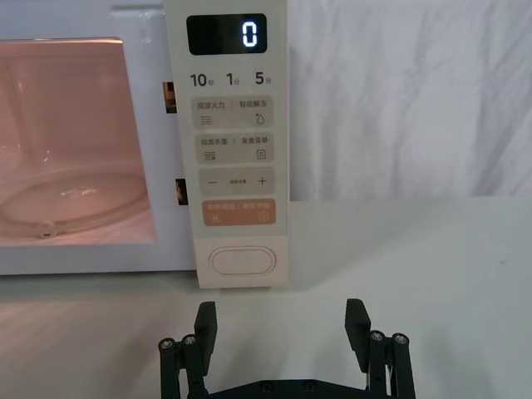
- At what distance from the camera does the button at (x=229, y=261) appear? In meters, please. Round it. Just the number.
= 0.28
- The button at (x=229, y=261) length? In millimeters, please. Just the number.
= 56
